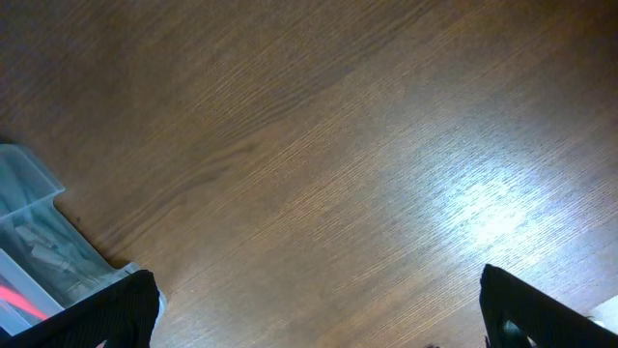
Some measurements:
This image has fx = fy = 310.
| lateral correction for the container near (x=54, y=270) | left |
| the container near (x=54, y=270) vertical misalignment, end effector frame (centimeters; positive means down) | 15.7 |
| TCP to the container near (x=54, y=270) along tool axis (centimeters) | 18.0 |
